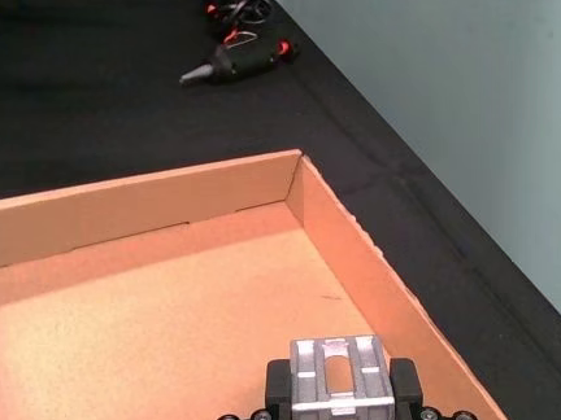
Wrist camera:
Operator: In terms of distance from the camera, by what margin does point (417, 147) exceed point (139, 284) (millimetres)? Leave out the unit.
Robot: 520
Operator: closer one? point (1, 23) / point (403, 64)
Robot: point (1, 23)
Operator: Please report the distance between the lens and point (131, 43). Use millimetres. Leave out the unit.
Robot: 412
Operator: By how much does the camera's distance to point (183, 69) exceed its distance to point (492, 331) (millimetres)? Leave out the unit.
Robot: 105
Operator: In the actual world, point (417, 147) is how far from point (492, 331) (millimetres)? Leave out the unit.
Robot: 519
